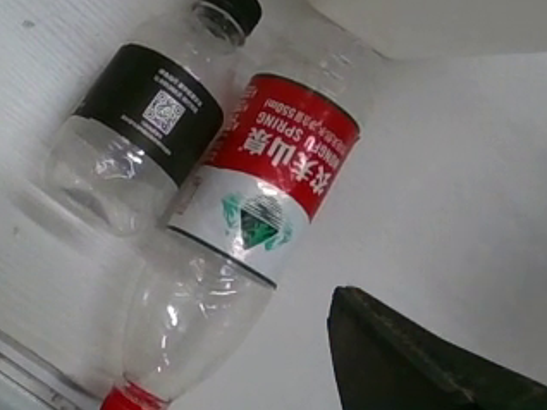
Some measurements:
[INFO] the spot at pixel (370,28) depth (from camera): 0.380 meters
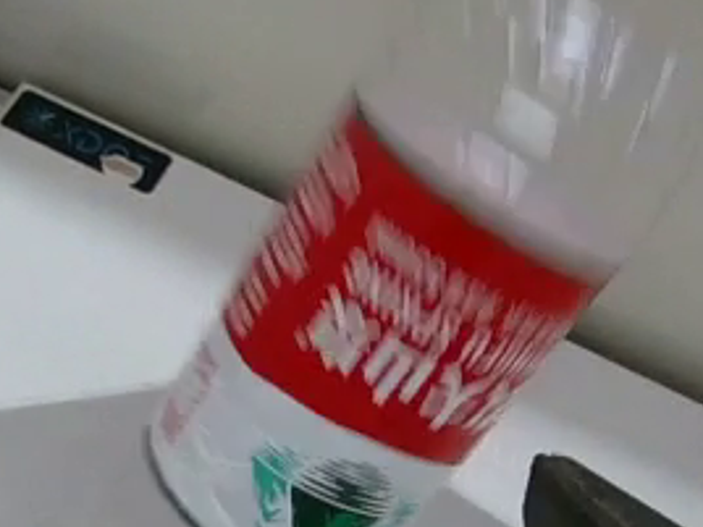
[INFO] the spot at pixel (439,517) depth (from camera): 0.580 meters
